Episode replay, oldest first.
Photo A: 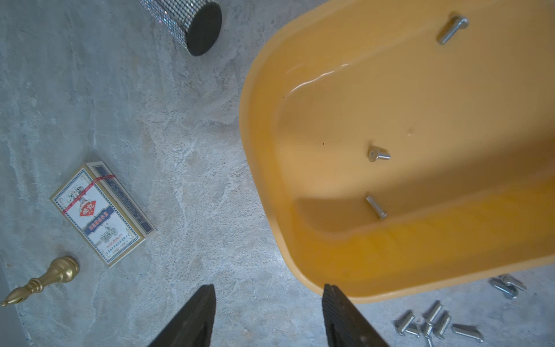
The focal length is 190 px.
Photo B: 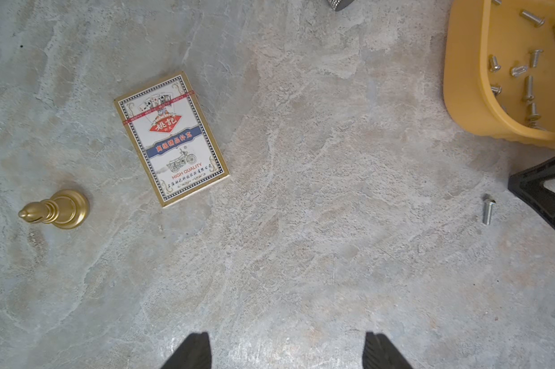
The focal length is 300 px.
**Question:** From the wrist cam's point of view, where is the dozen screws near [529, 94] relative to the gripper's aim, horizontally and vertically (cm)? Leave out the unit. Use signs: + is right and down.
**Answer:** (22.8, -1.8)

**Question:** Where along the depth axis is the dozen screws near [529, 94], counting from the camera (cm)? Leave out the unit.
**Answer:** 28.9

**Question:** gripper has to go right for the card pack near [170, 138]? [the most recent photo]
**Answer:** No.

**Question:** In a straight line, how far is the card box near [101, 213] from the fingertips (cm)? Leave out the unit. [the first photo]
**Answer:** 18.9

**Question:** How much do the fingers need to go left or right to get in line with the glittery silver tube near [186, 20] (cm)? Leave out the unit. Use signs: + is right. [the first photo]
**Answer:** -5.7

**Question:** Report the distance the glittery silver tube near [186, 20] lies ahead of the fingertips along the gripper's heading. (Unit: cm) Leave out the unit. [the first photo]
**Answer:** 9.8

